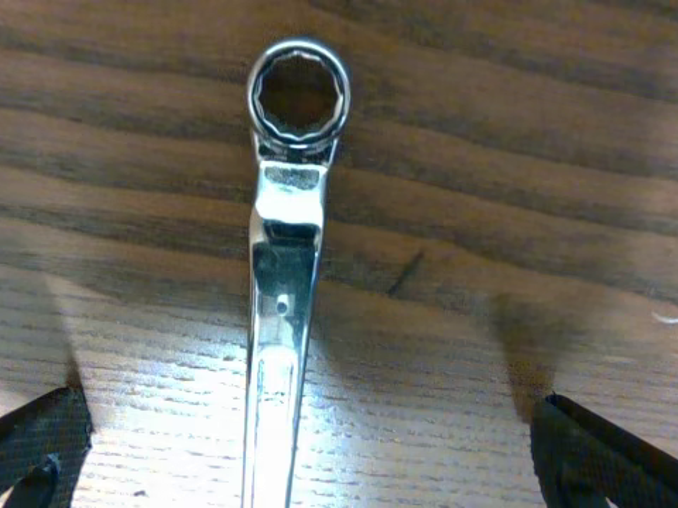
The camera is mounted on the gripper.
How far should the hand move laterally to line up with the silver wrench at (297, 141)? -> 0.001 m left
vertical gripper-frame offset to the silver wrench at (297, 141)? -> 0.056 m up
